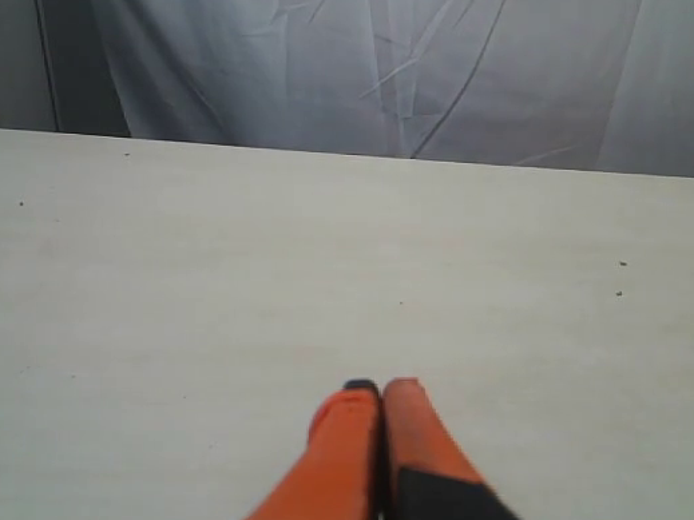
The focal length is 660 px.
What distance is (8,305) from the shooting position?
0.436 m

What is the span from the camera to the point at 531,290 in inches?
19.43

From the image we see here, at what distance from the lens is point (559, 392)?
40.0 centimetres

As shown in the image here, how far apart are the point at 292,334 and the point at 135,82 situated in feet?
2.092

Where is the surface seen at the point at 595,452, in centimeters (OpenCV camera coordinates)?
(13.7, 10.6, 36.0)

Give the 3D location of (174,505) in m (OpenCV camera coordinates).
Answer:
(-0.081, 0.115, 0.317)

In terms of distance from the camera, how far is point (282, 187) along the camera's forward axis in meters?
0.612

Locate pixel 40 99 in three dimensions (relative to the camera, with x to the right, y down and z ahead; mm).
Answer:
(-438, -230, 970)

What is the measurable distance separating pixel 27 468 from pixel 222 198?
11.87 inches

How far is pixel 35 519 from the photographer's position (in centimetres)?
30.7

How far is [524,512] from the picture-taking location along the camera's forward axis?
0.324 m

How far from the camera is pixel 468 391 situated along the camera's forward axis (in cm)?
39.4

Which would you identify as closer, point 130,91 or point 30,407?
point 30,407

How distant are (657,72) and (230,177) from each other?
51.6 centimetres

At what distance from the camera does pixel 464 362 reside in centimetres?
41.7

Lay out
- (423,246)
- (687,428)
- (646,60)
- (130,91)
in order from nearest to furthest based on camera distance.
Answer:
1. (687,428)
2. (423,246)
3. (646,60)
4. (130,91)

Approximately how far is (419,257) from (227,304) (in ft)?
0.521

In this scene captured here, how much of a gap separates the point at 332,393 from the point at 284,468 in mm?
60

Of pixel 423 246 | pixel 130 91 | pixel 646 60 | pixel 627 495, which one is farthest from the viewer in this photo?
pixel 130 91

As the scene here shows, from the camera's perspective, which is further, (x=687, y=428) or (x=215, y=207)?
(x=215, y=207)

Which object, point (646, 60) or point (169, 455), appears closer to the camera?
point (169, 455)

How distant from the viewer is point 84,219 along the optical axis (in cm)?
53.6

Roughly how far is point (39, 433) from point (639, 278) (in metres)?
0.433
